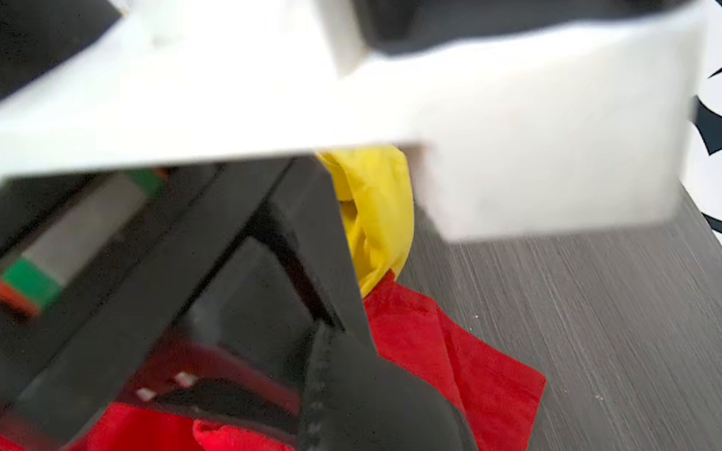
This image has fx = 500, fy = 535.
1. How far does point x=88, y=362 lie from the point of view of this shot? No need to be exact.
Estimated at 3 inches.
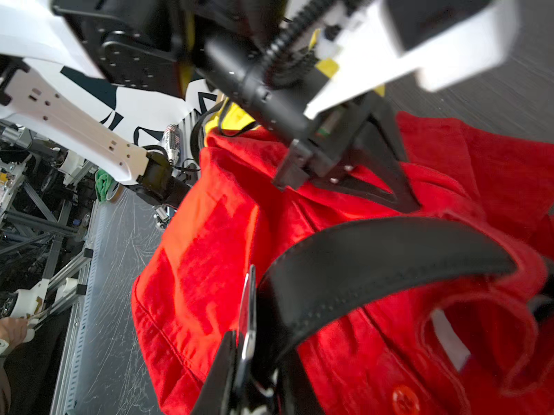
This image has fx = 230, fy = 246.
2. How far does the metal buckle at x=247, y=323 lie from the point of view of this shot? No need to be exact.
Estimated at 3 inches.
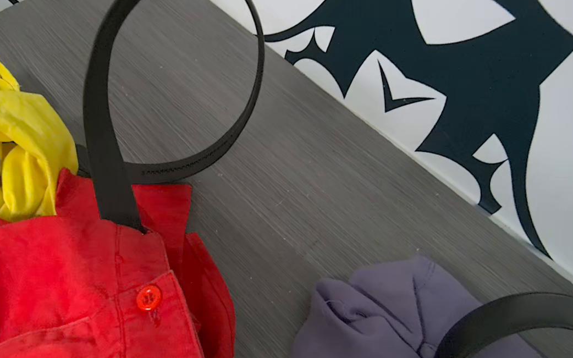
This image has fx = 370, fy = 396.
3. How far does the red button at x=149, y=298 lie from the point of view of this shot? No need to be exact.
Estimated at 8 inches.
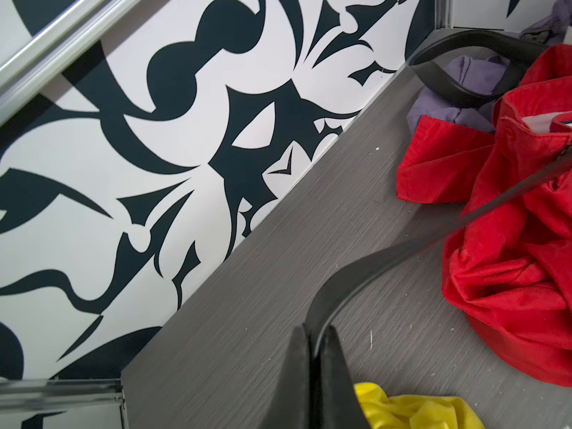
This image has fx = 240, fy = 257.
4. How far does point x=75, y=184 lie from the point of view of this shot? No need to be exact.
Estimated at 15 inches.
